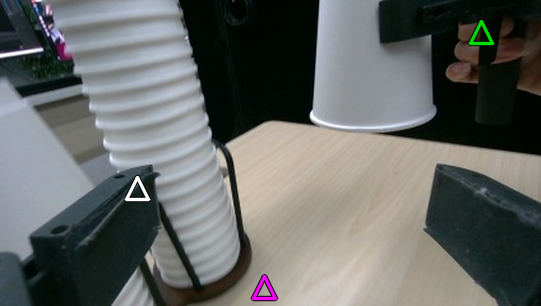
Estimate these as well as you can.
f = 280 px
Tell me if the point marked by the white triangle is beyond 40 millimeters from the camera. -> Yes.
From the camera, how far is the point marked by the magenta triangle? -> 264 millimeters.
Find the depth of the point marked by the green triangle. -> 171 millimeters.
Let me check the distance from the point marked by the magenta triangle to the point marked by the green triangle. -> 262 millimeters.
